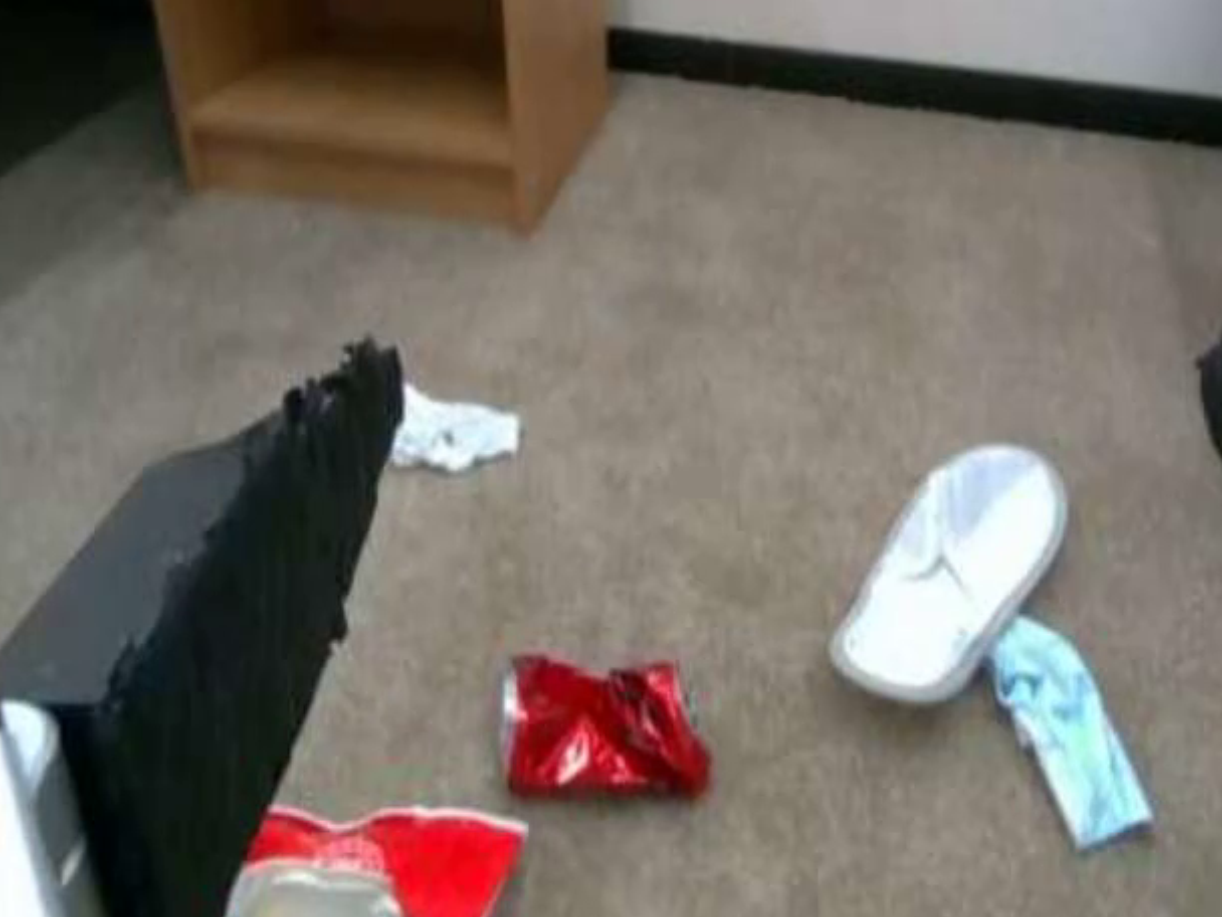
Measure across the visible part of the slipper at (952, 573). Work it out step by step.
True span ≈ 9.4 cm
Edges: (890, 532), (1014, 614)
Span in pixels = √((1014 − 890)² + (614 − 532)²) = 149 px
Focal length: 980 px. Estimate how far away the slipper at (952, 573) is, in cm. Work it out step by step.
Distance from the camera = focal length × true span ÷ span in pixels = 980 × 9.4 ÷ 149 = 61.8 cm
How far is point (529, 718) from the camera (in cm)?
54.4
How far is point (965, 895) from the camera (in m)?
0.523
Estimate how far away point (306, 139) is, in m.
1.029
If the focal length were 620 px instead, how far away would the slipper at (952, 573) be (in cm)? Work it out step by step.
Distance from the camera = focal length × true span ÷ span in pixels = 620 × 9.4 ÷ 149 = 39.1 cm
